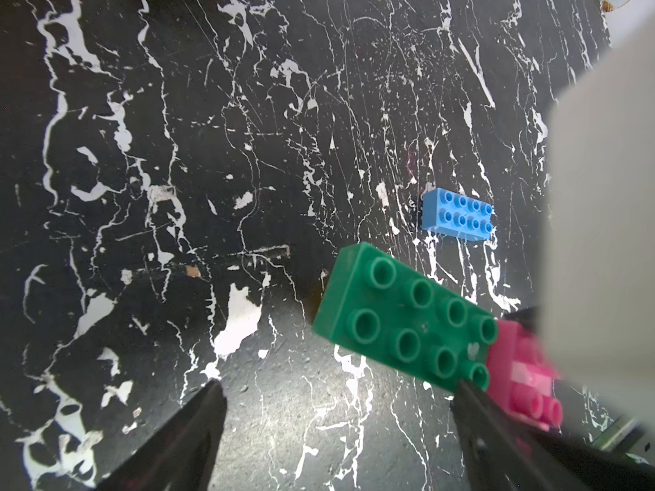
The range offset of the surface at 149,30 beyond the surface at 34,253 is 3.0 cm.
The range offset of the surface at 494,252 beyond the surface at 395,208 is 3.9 cm.
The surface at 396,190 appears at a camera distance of 23.6 cm.
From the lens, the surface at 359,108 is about 23.1 cm away.
